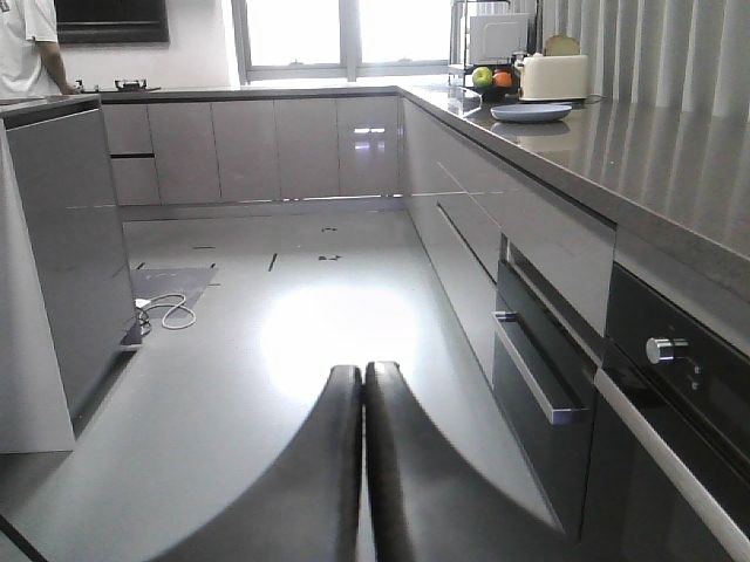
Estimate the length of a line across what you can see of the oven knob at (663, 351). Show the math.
Real size: about 4.8 cm
Edges: (646, 351), (686, 351)
Size in the image = 686 - 646 = 40 px
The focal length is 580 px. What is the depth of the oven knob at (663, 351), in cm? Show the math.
Distance = focal length * real size / size in the image = 580 * 4.8 / 40 = 69.6 cm
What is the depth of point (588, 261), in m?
0.923
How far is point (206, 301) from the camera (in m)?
2.576
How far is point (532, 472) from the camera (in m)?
1.362
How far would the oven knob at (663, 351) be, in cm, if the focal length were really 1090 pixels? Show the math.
Distance = focal length * real size / size in the image = 1090 * 4.8 / 40 = 130.8 cm
